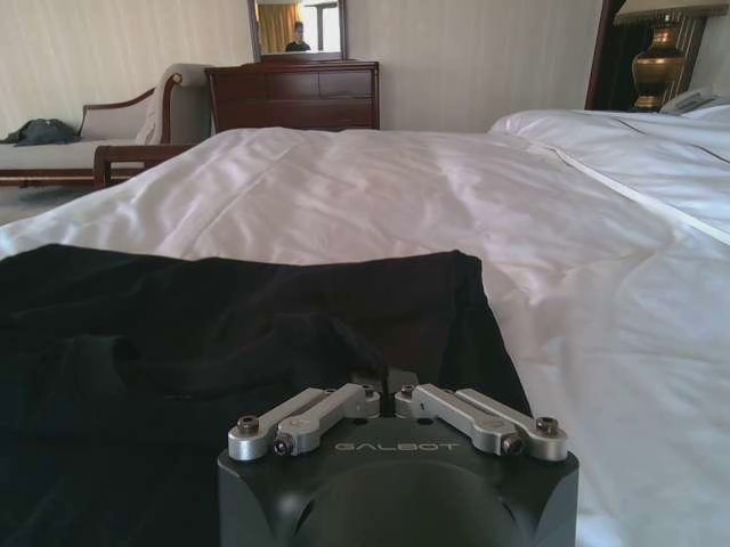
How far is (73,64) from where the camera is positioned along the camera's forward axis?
11.314 ft

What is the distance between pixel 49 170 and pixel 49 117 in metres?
0.839

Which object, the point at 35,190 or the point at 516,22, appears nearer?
the point at 516,22

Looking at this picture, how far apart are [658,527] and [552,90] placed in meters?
3.744

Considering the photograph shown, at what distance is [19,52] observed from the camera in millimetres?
3427

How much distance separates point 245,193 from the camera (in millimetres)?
795

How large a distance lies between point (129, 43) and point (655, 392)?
409.1 centimetres

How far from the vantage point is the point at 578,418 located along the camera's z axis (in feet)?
0.963

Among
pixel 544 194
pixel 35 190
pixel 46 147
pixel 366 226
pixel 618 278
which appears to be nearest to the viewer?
pixel 618 278

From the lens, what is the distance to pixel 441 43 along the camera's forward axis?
328.8 cm

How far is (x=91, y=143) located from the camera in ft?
10.534

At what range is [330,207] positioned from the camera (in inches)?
28.67

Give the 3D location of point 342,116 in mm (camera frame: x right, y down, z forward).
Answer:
(-119, -1101, 3069)

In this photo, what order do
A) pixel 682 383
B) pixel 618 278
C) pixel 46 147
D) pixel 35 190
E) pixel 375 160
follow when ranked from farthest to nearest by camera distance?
pixel 35 190
pixel 46 147
pixel 375 160
pixel 618 278
pixel 682 383

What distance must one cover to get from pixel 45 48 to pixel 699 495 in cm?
451.2

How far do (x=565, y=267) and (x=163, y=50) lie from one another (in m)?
3.769

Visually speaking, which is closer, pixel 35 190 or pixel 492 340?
pixel 492 340

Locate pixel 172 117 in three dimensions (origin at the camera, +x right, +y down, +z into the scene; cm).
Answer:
(-122.4, -103.9, 290.4)

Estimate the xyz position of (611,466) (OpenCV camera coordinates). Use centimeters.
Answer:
(14.9, 11.2, 26.1)

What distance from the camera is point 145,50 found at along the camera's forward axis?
133.68 inches

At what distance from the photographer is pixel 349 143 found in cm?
130.5

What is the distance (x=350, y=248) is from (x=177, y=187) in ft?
1.615

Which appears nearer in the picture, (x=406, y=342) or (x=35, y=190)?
(x=406, y=342)
